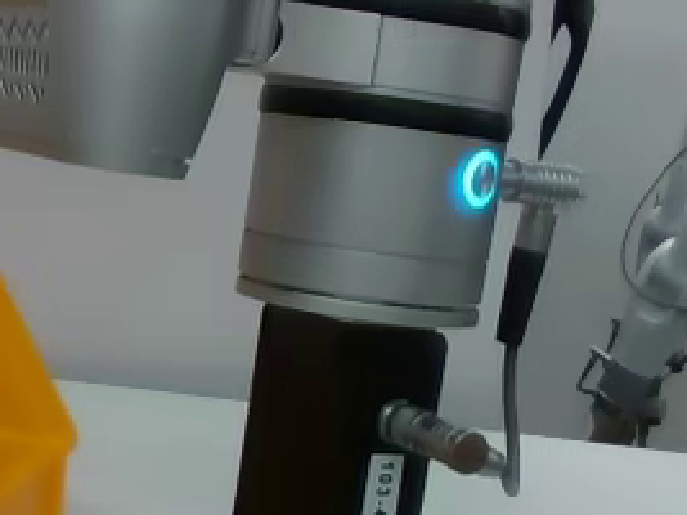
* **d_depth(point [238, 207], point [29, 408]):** 31.5cm
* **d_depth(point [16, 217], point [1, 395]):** 32.4cm
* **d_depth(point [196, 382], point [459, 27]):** 56.7cm
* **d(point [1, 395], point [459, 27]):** 29.6cm
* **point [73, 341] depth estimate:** 89.9cm
